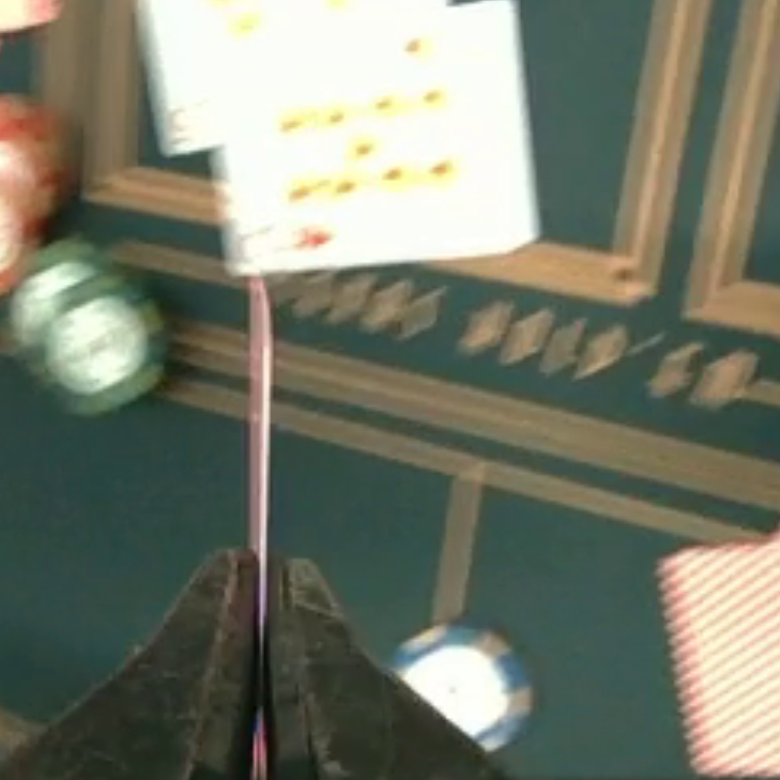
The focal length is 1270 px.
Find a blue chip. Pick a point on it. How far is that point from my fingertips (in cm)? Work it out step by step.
Where the fingertips would meet: at (260, 578), depth ≈ 14.9 cm
Blue chip: at (460, 672), depth ≈ 36.6 cm
Forward = object depth - fingertip depth = 36.6 - 14.9 = 21.7 cm
Right of the fingertips ≈ 5.4 cm
Down from the fingertips ≈ 5.5 cm
Total distance = √(forward² + right² + down²) = √(21.7² + 5.4² + 5.5²) = 23.0 cm
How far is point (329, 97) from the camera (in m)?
0.349
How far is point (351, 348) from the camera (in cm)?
36.5
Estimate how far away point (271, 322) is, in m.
0.375
